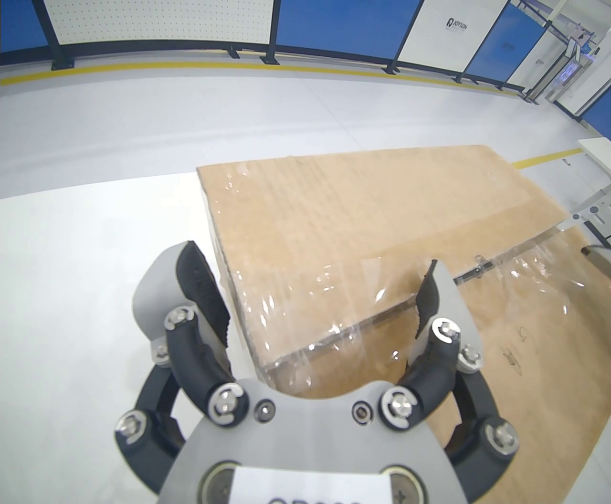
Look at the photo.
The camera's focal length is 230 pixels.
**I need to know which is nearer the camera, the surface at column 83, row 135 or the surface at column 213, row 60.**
The surface at column 83, row 135.

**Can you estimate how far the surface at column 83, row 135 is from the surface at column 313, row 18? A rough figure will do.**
Approximately 7 feet.

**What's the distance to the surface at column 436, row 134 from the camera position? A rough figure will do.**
Approximately 7 feet.

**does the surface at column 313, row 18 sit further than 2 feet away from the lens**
Yes.

